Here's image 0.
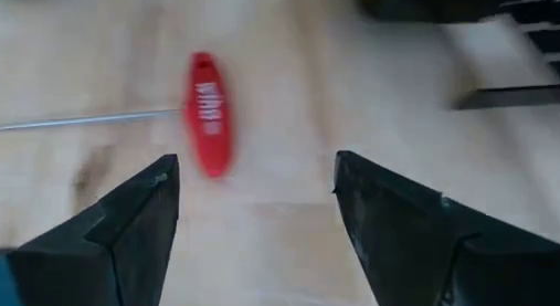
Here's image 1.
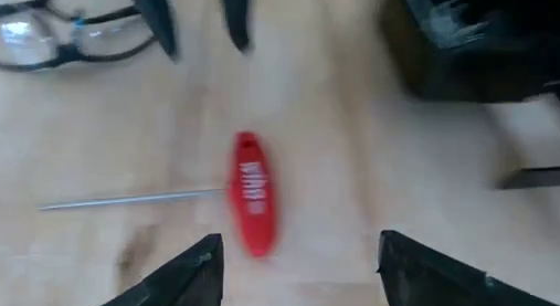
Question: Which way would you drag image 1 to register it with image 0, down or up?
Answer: up

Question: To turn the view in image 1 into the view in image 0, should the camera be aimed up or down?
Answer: down

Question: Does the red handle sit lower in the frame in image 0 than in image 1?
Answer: no

